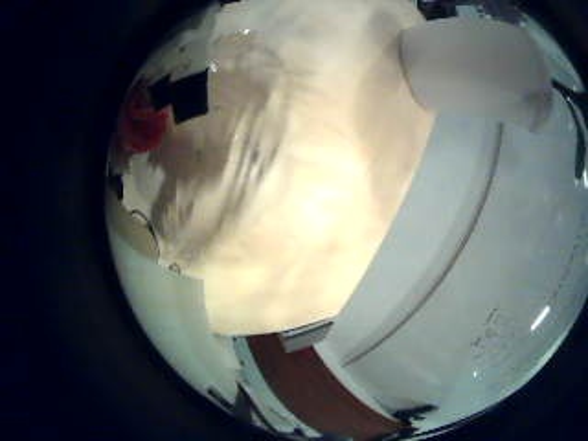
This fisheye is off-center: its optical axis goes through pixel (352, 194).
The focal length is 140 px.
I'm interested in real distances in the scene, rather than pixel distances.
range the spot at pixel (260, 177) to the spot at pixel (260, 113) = 6 centimetres.
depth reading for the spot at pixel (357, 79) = 13 centimetres.
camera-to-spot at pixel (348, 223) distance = 20 centimetres.
